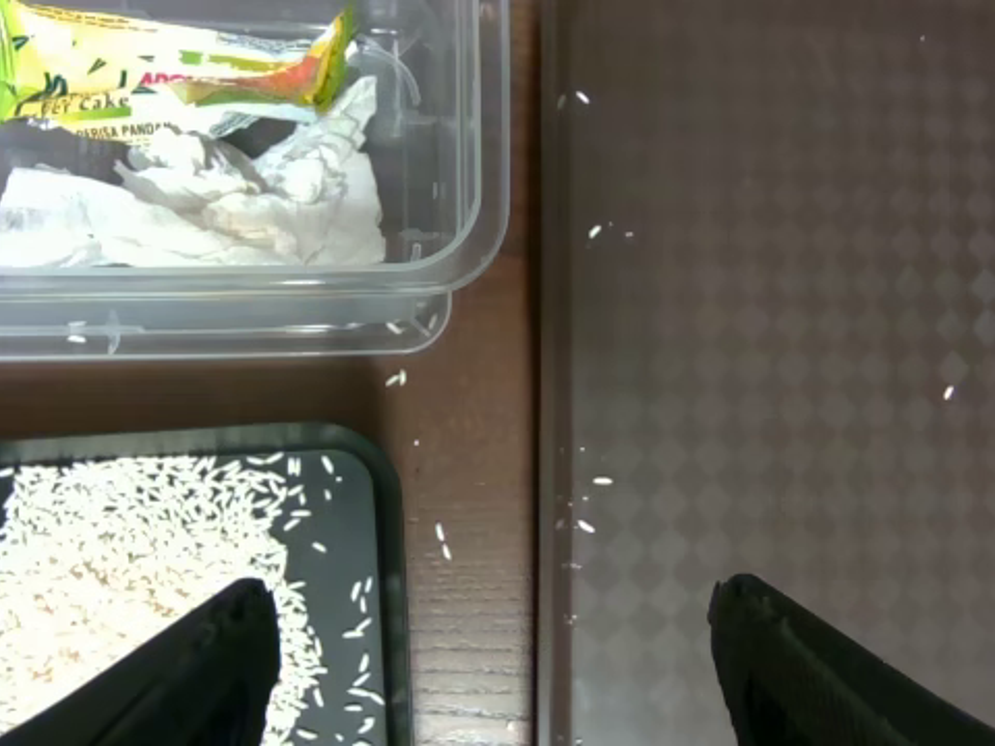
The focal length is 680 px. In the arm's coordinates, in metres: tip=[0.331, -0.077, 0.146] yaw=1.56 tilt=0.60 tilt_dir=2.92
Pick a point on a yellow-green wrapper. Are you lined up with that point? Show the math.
Yellow-green wrapper: pixel (162, 61)
Where the gripper would land if lowered vertically: (429, 517)
Offset right in the picture ≈ -0.098 m
Offset up in the picture ≈ 0.158 m
Picture right, in the arm's axes = (cos(yaw), sin(yaw)) = (cos(1.56), sin(1.56)) = (0.011, 1.000)
Picture up, in the arm's axes = (-sin(yaw), cos(yaw)) = (-1.000, 0.011)
Move = offset right × picture right + offset up × picture up = -0.098 × (0.011, 1.000) + 0.158 × (-1.000, 0.011) = (-0.159, -0.096) m
New position = tip + move = (0.331, -0.077) + (-0.159, -0.096) = (0.172, -0.173) m
Distance to move = √((-0.159)² + (-0.096)²) = 0.186 m
Lined up (within 0.02 m)? 0.186 ≥ 0.02, so no
